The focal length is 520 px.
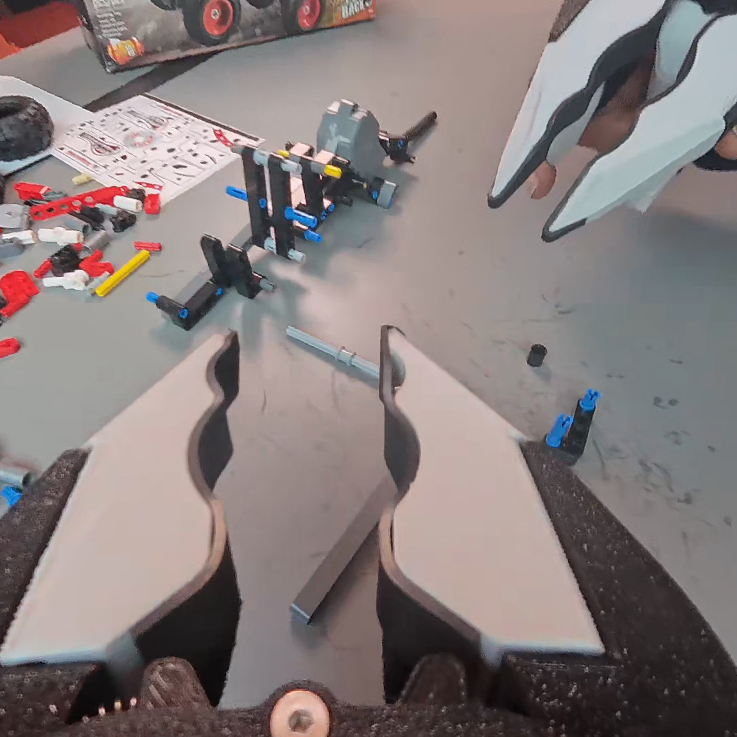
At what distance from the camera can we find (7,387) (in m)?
0.227

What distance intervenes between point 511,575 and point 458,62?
0.494 meters

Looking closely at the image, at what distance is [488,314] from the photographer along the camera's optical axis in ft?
0.884

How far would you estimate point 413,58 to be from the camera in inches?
18.67

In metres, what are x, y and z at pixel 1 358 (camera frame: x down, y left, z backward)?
(-0.004, 0.182, -0.239)

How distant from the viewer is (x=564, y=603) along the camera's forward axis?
6.9cm

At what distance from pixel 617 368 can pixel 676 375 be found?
0.025 metres

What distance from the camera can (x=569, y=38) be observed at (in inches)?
8.40

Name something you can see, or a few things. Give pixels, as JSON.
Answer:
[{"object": "grey desk", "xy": [708, 608]}]

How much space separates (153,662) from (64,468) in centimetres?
4.0

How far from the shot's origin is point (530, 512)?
8.3cm

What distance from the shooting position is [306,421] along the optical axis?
0.223 meters

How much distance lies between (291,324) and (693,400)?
18.5 centimetres

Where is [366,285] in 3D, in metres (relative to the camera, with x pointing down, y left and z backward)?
(-0.044, 0.003, -0.282)

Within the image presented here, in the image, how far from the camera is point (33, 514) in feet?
0.244
